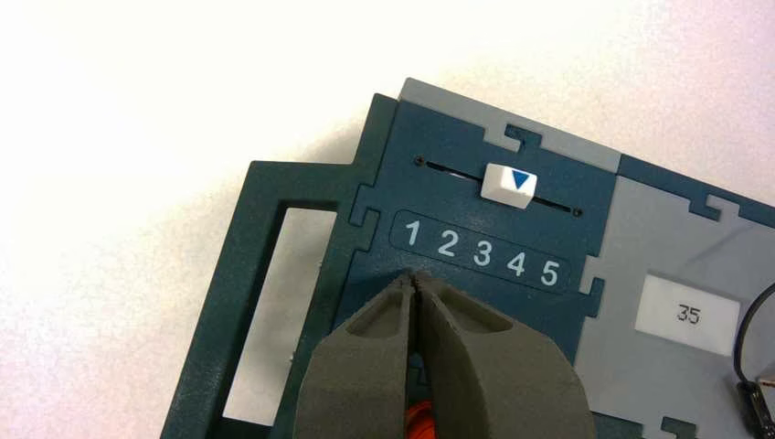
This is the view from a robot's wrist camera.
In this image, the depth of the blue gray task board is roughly 168 millimeters.
